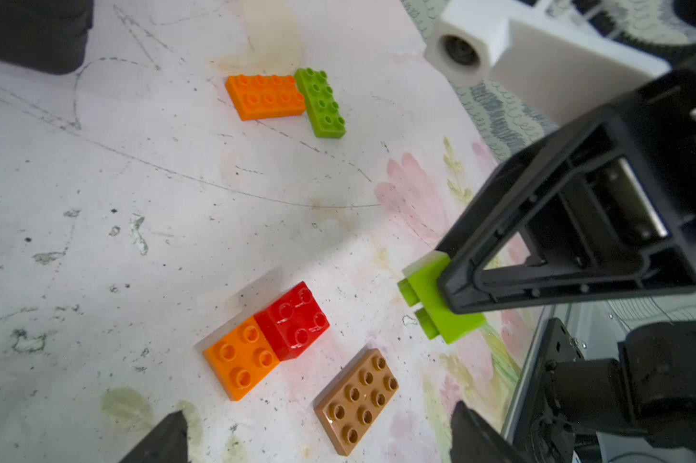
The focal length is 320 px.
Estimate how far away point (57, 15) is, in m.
0.15
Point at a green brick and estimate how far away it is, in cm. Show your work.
Position in the image: (329, 125)
Opposite edges: (307, 68), (334, 137)
Apparent size = √((334 − 307)² + (137 − 68)²) = 74 px
Actual size ≈ 6.7 cm
Depth = focal length × actual size / apparent size = 320 × 6.7 / 74 = 29.0 cm
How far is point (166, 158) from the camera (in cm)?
20.7
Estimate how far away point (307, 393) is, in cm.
20.9
